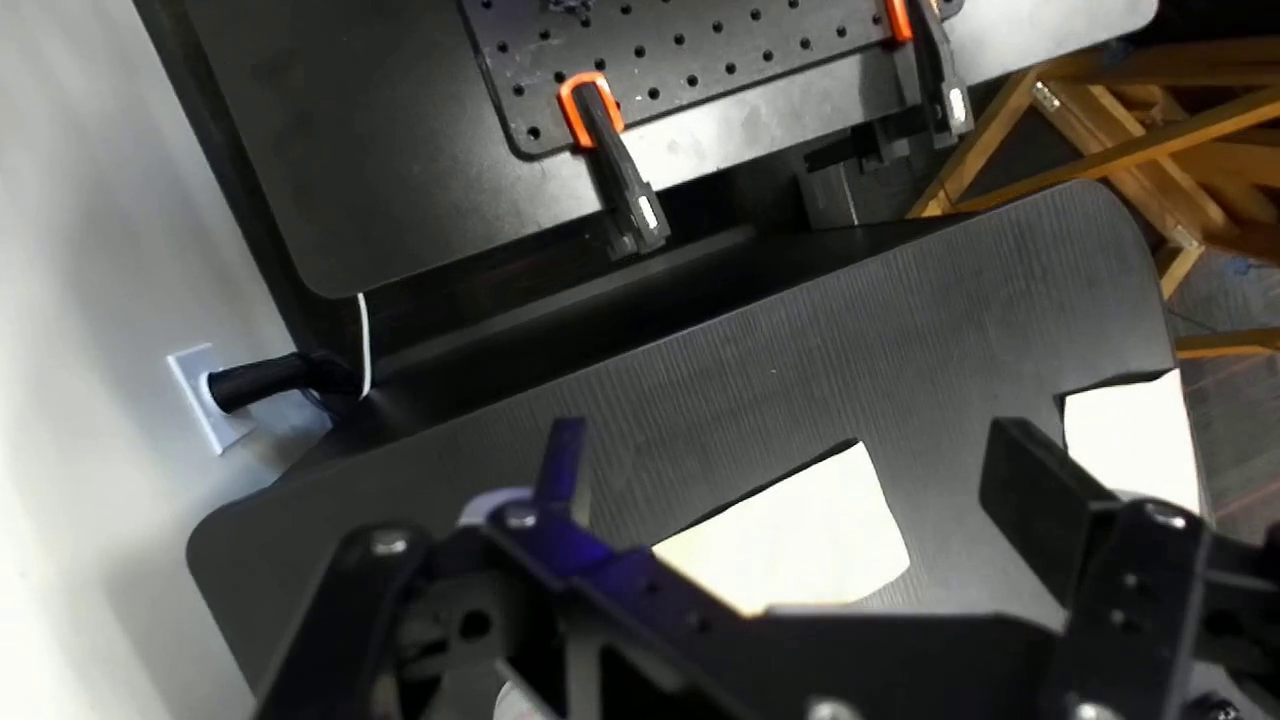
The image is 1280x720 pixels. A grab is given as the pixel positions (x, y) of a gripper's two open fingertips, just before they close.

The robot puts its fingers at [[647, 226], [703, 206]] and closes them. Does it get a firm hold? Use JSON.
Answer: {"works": false, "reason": "finger_hits_object"}

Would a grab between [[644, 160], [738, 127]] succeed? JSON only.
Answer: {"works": false, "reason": "misses"}

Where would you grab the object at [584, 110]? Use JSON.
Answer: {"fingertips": [[587, 175], [644, 151]]}

